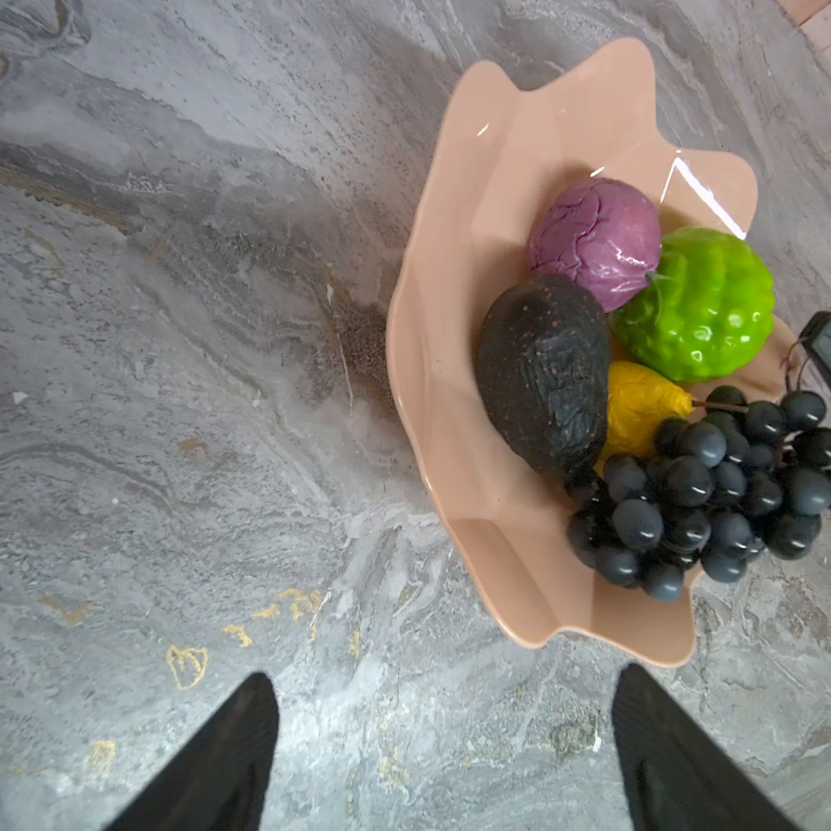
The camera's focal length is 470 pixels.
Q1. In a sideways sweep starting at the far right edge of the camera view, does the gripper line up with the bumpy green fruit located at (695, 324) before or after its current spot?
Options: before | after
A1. before

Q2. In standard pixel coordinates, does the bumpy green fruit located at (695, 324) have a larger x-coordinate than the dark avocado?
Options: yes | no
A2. yes

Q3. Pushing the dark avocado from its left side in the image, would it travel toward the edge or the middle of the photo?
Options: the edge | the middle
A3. the edge

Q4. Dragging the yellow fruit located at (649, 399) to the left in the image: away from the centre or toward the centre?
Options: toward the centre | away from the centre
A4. toward the centre

